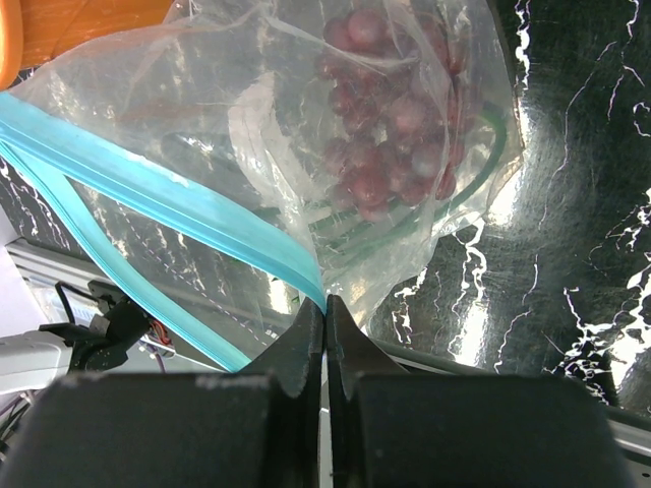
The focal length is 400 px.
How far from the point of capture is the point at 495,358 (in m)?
0.394

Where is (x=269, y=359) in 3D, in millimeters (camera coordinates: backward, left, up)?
(-85, 13, -24)

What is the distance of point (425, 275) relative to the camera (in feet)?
1.231

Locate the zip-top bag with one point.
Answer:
(254, 132)

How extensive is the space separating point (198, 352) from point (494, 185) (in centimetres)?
50.1

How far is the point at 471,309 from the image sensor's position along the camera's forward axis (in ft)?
1.230

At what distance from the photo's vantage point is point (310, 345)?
9.3 centimetres

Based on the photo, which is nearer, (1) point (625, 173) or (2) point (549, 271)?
(1) point (625, 173)

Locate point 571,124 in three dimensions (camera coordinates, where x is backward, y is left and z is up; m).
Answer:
(-0.263, -0.161, 0.083)

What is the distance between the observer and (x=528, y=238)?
1.037 feet

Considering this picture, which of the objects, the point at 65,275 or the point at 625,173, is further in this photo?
the point at 65,275

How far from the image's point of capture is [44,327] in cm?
50.5

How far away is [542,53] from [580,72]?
0.026 m

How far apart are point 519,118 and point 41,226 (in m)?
0.682

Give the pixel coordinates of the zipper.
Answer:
(153, 178)

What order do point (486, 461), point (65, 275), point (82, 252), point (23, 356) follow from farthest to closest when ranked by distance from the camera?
point (65, 275), point (82, 252), point (23, 356), point (486, 461)

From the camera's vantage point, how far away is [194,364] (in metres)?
0.643

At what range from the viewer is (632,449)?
383 mm

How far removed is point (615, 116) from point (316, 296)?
24.6cm
